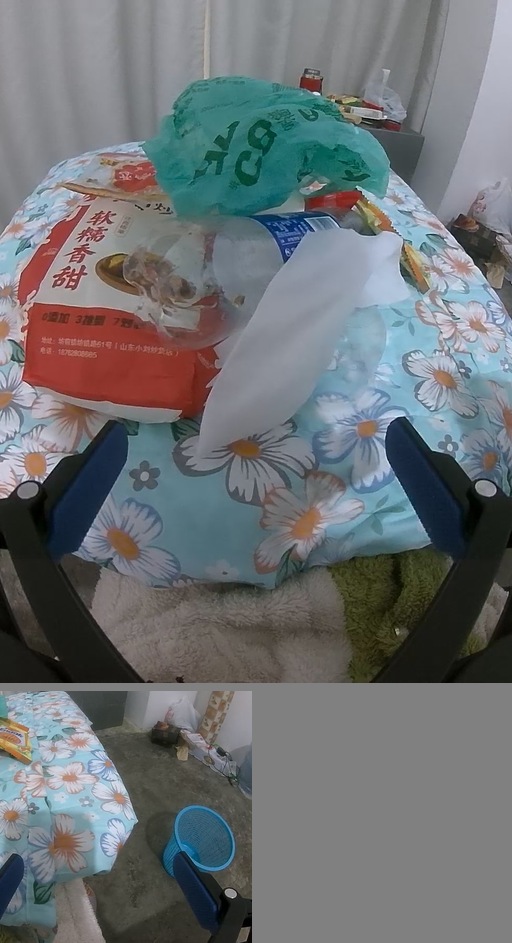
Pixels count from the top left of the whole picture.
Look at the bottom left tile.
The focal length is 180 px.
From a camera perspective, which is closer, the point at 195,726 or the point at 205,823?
the point at 205,823

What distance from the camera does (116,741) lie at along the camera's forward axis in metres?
1.202

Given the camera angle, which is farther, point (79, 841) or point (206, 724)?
point (206, 724)

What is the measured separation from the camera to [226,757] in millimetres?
1192

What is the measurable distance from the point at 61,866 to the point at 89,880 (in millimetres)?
512

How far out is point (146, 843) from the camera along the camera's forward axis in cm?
78.0

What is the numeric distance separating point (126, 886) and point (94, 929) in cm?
45.3

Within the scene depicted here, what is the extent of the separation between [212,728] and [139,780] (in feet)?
2.658

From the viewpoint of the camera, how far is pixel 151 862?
2.400 feet

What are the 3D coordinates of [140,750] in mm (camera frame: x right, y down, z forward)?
(107, -441, 1181)

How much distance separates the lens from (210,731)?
123.2 cm

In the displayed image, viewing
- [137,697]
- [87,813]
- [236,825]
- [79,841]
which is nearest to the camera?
[79,841]

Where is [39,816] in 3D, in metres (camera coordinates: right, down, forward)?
(-0.098, 0.001, 0.193)

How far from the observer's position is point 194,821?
2.274 ft

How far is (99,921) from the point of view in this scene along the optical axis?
56.4 cm

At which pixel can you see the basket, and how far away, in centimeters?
[204, 840], 72.4 centimeters

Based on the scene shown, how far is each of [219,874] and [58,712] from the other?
0.878 meters

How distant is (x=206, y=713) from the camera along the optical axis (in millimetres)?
1171
